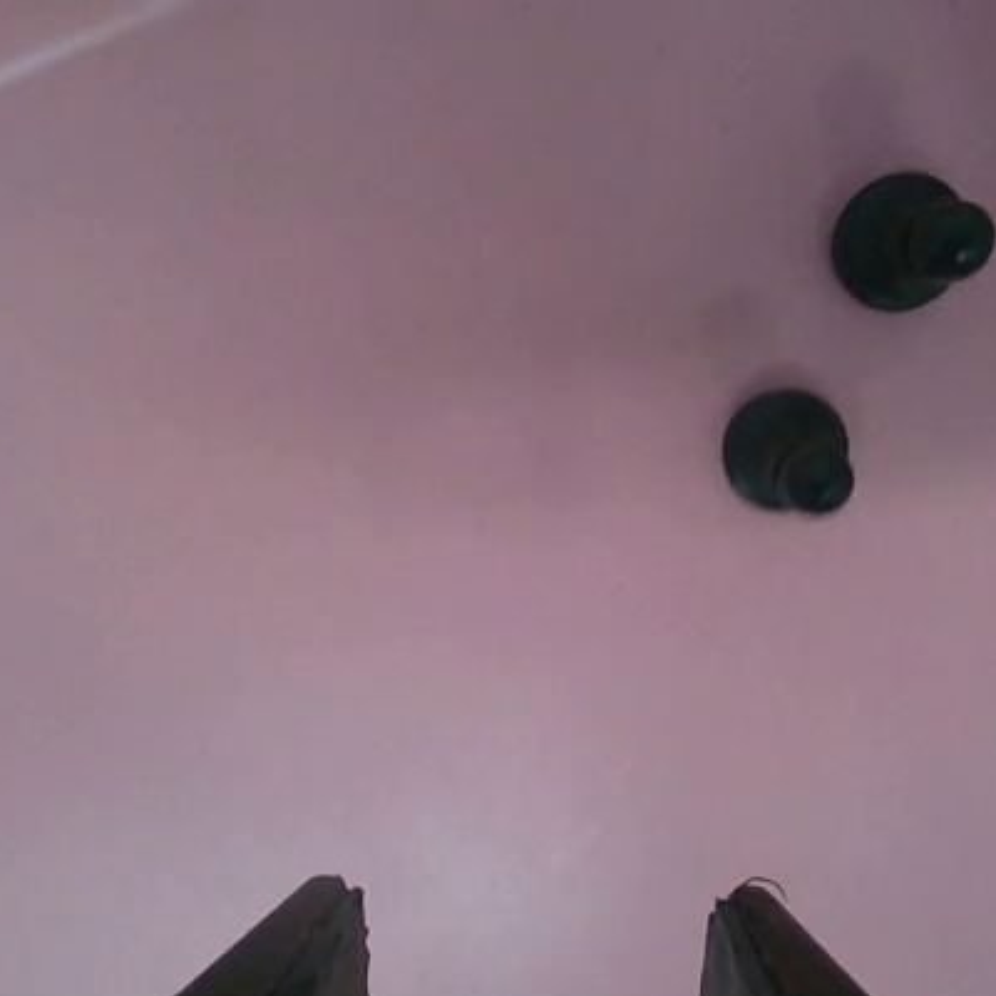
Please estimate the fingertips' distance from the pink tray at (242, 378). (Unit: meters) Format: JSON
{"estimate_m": 0.080}
